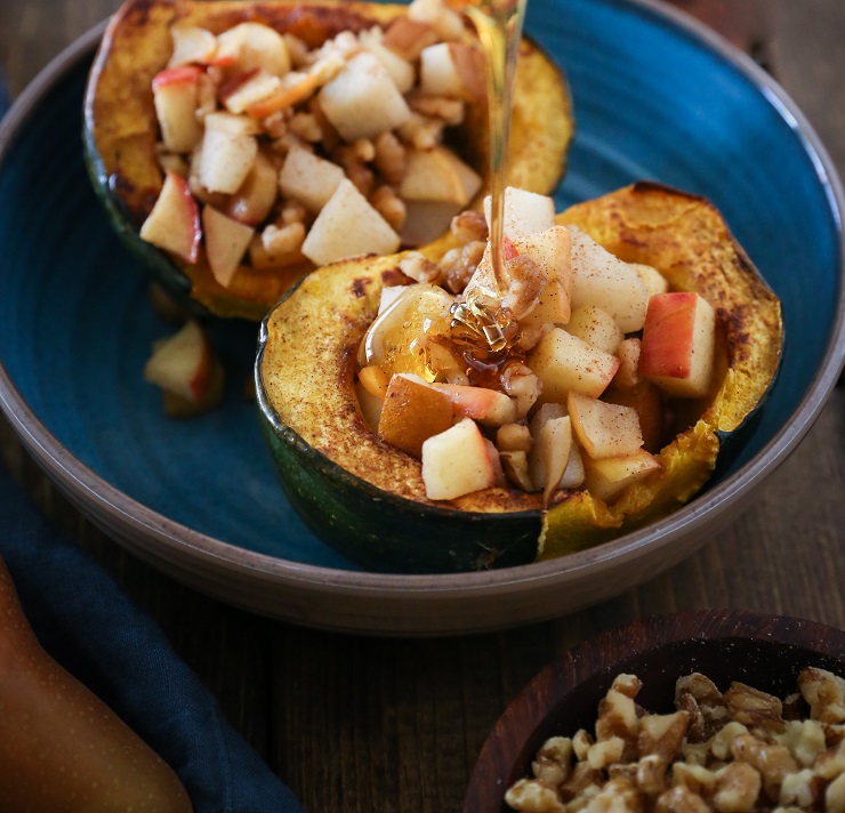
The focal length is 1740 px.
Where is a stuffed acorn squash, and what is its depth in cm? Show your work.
Pixel: (516, 512)
Edge pixels: (279, 471), (777, 320)
Size in pixels = √((777 - 279)² + (471 - 320)²) = 520 px
Real size ≈ 12.0 cm
Distance from the camera = focal length · real size / size in pixels = 1740 · 12.0 / 520 = 40.2 cm
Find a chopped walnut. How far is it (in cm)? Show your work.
Pixel: (460, 265)
Edge pixels: (447, 287), (479, 240)
Size in pixels = √((479 - 447)² + (287 - 240)²) = 57 px
Real size ≈ 1.3 cm
Distance from the camera = focal length · real size / size in pixels = 1740 · 1.3 / 57 = 39.7 cm
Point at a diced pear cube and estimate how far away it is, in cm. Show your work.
Pixel: (348, 228)
Edge pixels: (305, 238), (386, 222)
Size in pixels = √((386 - 305)² + (238 - 222)²) = 83 px
Real size ≈ 2.1 cm
Distance from the camera = focal length · real size / size in pixels = 1740 · 2.1 / 83 = 44.0 cm
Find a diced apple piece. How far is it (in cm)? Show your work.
Pixel: (678, 344)
Edge pixels: (677, 291), (679, 396)
Size in pixels = √((679 - 677)² + (396 - 291)²) = 105 px
Real size ≈ 2.4 cm
Distance from the camera = focal length · real size / size in pixels = 1740 · 2.4 / 105 = 39.8 cm
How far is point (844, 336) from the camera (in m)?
0.42
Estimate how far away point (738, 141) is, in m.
0.51
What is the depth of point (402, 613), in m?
0.39
